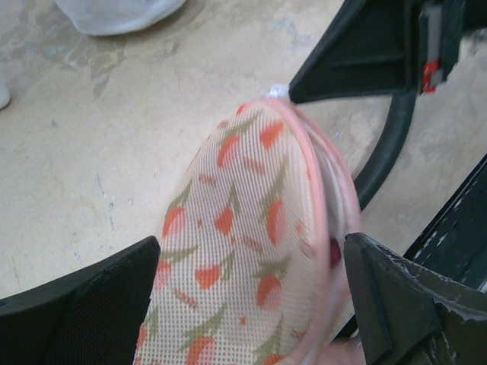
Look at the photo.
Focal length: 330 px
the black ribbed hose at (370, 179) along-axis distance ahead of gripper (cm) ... 13.5
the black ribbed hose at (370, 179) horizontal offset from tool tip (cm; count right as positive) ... 10.1
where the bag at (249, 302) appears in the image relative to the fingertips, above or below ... below
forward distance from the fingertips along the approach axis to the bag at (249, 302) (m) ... 0.007
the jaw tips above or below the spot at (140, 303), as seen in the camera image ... above
